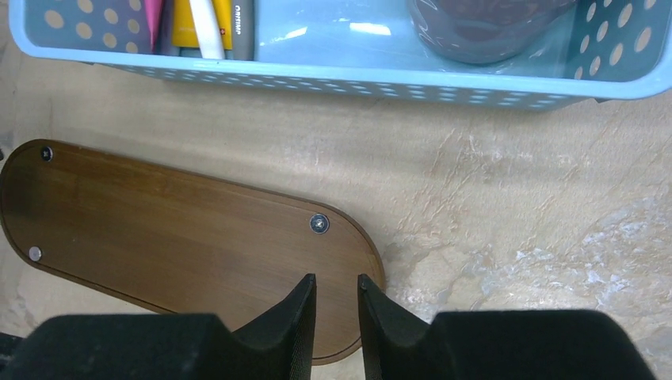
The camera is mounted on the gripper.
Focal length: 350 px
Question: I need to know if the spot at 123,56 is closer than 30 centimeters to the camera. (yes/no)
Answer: yes

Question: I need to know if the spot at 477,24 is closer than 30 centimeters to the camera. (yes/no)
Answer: yes

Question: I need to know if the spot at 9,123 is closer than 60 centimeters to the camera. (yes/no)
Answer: yes

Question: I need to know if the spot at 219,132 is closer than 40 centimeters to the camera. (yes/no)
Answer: yes

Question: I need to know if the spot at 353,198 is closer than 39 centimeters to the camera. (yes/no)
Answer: yes

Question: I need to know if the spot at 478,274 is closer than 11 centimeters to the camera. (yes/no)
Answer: no

